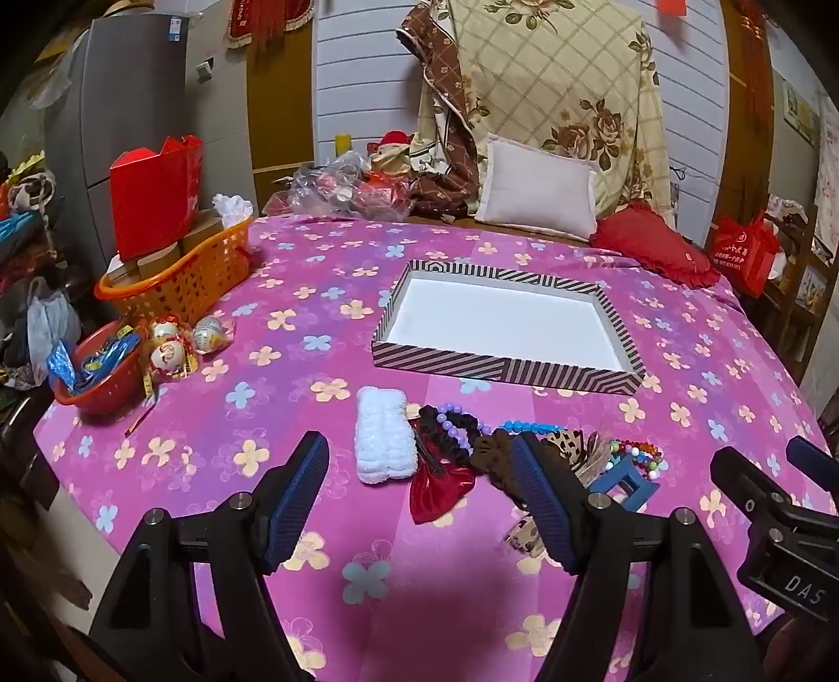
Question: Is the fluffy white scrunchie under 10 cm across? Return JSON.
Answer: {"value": true}

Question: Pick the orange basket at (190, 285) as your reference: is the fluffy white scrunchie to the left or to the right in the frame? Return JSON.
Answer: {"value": "right"}

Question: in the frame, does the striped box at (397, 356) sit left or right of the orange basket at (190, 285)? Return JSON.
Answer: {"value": "right"}

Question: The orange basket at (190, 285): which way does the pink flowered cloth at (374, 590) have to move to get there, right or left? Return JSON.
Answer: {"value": "left"}

